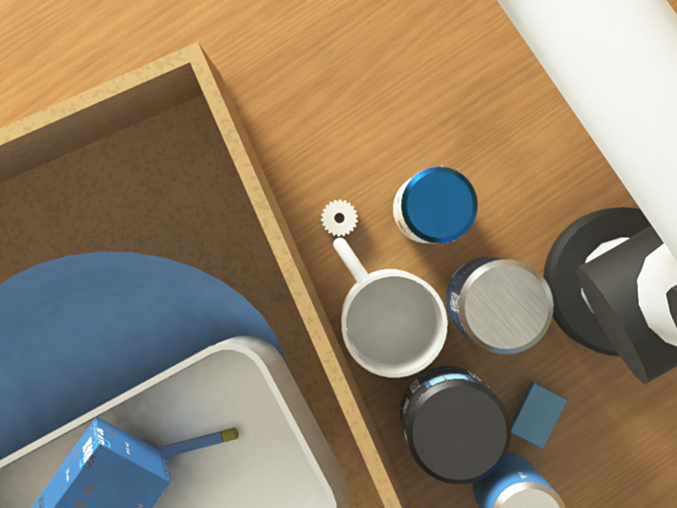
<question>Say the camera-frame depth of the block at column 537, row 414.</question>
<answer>41.1 inches</answer>
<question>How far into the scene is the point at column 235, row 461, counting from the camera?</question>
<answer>36.7 inches</answer>
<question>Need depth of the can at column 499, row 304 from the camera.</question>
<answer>36.9 inches</answer>
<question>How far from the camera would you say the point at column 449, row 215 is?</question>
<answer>36.4 inches</answer>
